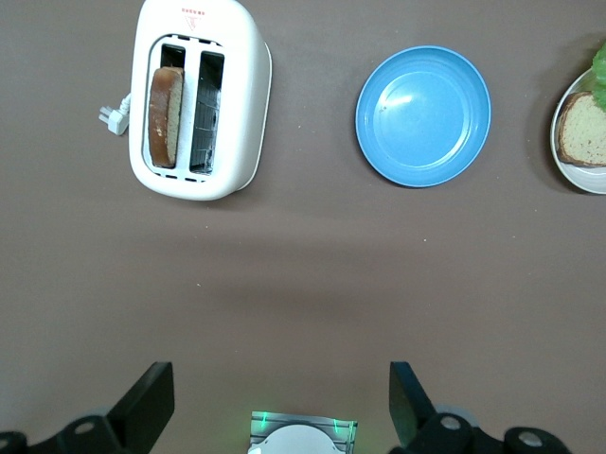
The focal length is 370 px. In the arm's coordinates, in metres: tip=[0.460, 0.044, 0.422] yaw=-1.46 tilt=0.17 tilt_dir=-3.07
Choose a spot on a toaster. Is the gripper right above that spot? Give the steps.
Toaster: pixel (209, 38)
Where the gripper would land: (301, 201)
Gap right in the picture ~ -0.089 m
Gap up in the picture ~ 0.202 m
Picture right, in the arm's axes = (cos(yaw), sin(yaw)) = (cos(-1.46), sin(-1.46)) = (0.111, -0.994)
Picture up, in the arm's axes = (-sin(yaw), cos(yaw)) = (0.994, 0.111)
Move = gap right * picture right + gap up * picture up = -0.089 * (0.111, -0.994) + 0.202 * (0.994, 0.111) = (0.191, 0.111) m
Goal = tip + move = (0.460, 0.044) + (0.191, 0.111) = (0.651, 0.155) m
Distance to move = sqrt(0.191**2 + 0.111**2) = 0.221 m
Lined up (within 0.02 m)? 0.221 >= 0.02, so no
